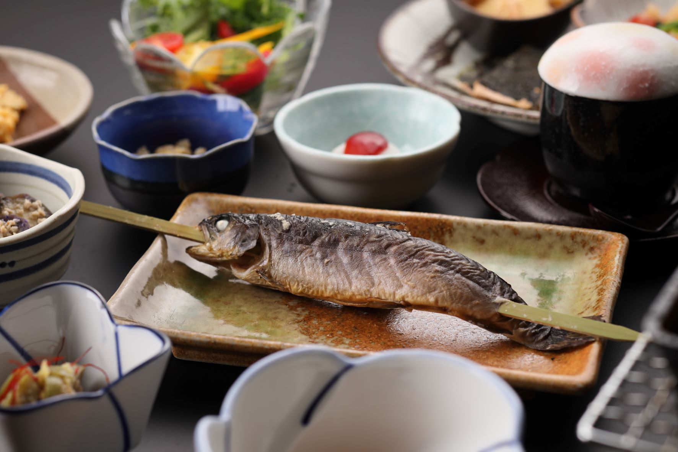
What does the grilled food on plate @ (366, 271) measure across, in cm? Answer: 3.5
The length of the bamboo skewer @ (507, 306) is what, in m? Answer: 0.226
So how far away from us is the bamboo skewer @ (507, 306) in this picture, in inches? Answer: 16.6
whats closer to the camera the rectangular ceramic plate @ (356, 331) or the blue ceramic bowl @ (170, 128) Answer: rectangular ceramic plate
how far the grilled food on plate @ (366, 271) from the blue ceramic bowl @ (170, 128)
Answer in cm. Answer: 16.2
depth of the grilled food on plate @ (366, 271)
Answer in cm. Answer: 44.1
